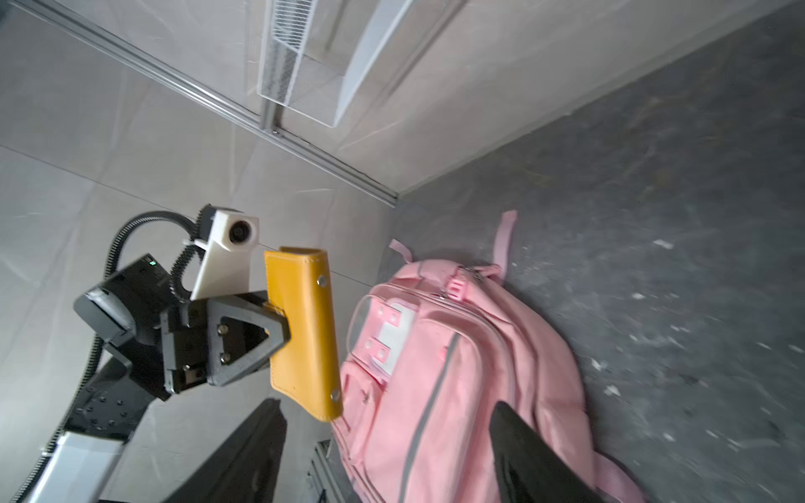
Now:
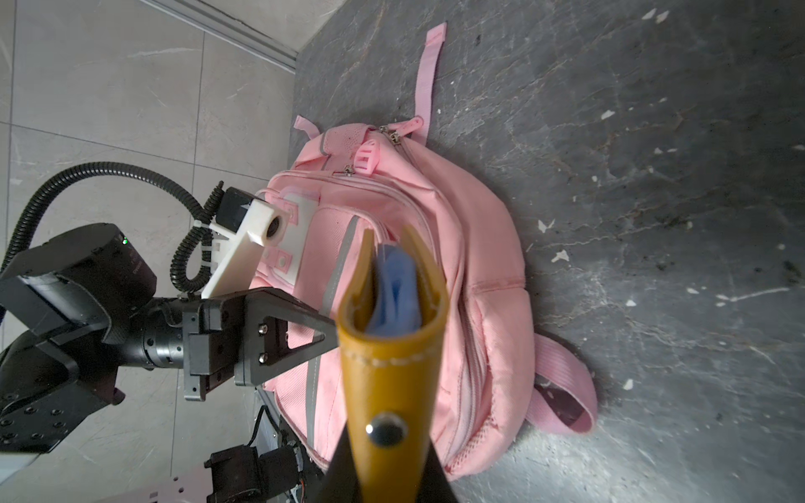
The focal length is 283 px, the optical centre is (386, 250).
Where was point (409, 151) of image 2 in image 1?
[491, 289]
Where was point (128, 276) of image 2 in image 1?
moved
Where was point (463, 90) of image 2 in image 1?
[533, 255]
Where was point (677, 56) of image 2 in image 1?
[679, 272]
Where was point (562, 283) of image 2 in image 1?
[614, 412]
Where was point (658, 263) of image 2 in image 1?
[685, 409]
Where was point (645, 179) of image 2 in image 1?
[668, 345]
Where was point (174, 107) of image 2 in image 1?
[309, 224]
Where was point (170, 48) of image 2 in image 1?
[317, 188]
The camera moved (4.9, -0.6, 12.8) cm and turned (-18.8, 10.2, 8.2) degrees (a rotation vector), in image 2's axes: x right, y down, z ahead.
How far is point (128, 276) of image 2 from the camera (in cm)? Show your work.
In image 1: it moved, so can't triangulate
Depth ≈ 21.6 cm
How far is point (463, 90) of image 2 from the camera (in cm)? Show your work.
In image 1: (533, 255)
Lens distortion: small, but non-square pixels can throw off triangulation
Depth ≈ 27.4 cm
